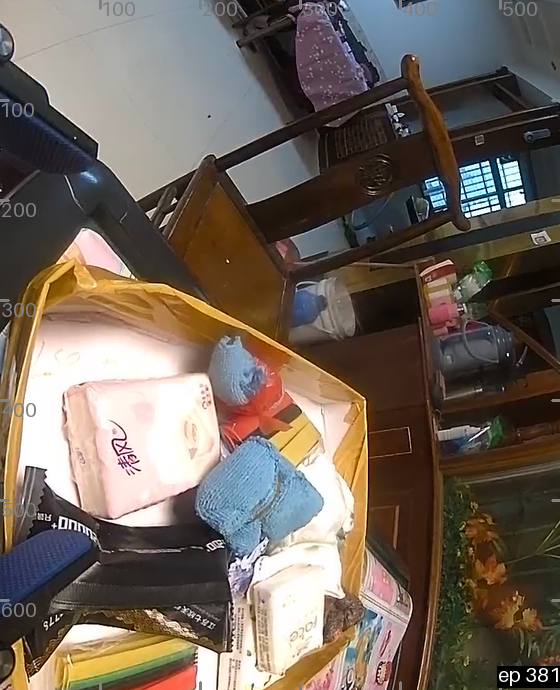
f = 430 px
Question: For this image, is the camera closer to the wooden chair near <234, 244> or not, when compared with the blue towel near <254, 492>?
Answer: no

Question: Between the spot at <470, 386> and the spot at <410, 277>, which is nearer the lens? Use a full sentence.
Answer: Checking the spot at <410, 277> against the spot at <470, 386>, the one with less depth is the spot at <470, 386>.

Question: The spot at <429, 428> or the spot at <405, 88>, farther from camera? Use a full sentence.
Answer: Measured from the camera, the farther of the spot at <429, 428> and the spot at <405, 88> is the spot at <429, 428>.

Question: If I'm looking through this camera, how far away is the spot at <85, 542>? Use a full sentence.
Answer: The distance between the lens and the spot at <85, 542> is 95mm.

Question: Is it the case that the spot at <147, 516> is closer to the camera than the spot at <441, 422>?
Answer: yes

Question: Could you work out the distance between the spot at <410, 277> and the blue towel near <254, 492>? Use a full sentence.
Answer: The spot at <410, 277> and the blue towel near <254, 492> sit about 2060mm from each other.

